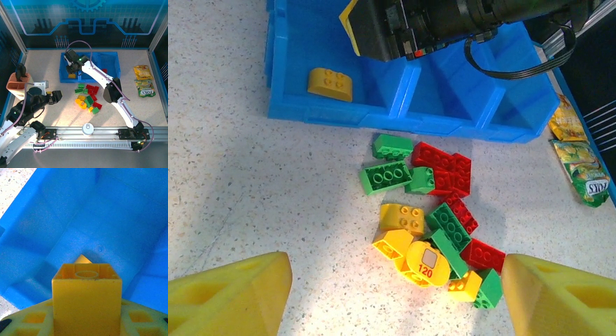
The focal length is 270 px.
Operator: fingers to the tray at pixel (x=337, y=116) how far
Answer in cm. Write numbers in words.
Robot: Twenty-six centimetres.
